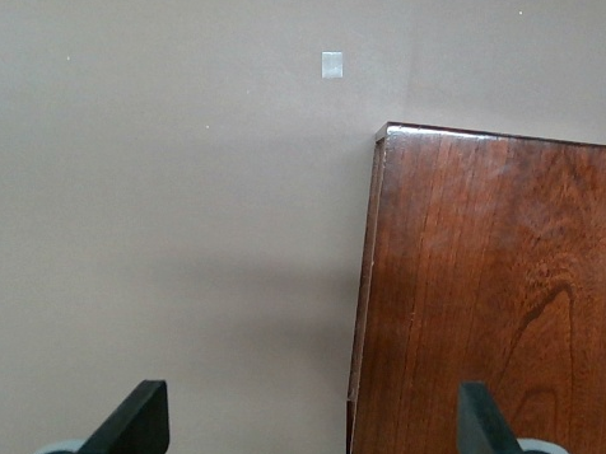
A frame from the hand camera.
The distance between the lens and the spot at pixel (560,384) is 39.4 cm.
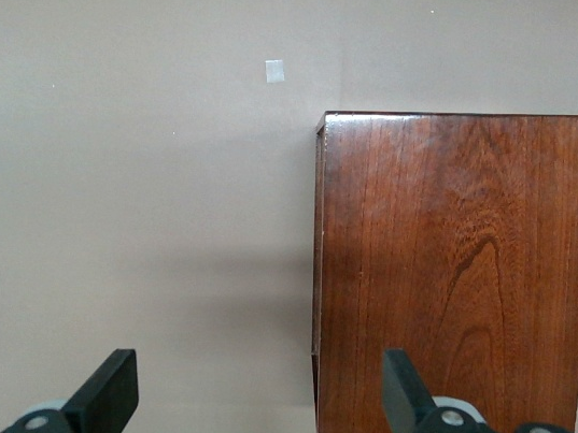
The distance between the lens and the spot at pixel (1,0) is 56.3 cm.
